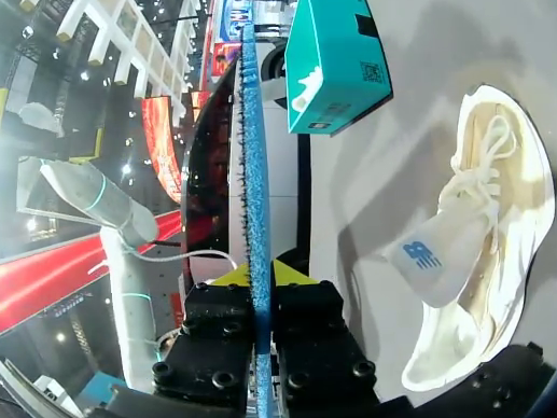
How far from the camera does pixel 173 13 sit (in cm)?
491.0

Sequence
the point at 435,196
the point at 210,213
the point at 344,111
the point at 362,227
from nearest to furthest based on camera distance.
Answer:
1. the point at 435,196
2. the point at 344,111
3. the point at 362,227
4. the point at 210,213

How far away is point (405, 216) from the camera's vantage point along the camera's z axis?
1.148ft

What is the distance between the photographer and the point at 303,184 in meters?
2.68

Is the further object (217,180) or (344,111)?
(217,180)

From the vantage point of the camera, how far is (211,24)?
17.752ft

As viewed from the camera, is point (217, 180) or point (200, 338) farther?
point (217, 180)

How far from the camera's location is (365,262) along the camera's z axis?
497 mm

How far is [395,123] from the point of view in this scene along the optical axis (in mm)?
351

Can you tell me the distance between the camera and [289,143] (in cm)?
262.0

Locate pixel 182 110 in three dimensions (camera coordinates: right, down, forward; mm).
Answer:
(-2816, -2860, 5834)

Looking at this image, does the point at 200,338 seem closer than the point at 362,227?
Yes

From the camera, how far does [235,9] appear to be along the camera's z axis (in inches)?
205.37

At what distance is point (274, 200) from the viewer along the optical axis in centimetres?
264.8

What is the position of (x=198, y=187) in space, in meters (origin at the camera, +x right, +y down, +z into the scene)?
(-0.942, -0.237, 2.578)

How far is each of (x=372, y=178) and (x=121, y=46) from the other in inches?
275.86

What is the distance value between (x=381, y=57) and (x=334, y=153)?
1.213 feet

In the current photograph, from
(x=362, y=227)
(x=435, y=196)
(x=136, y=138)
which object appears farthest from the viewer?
(x=136, y=138)

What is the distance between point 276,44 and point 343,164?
2.72 meters

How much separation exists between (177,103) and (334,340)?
283.21 inches

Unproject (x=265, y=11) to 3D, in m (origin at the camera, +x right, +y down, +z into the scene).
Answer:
(-0.253, -5.647, 4.749)

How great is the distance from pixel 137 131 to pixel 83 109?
199.3cm

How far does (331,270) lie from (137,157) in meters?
6.61
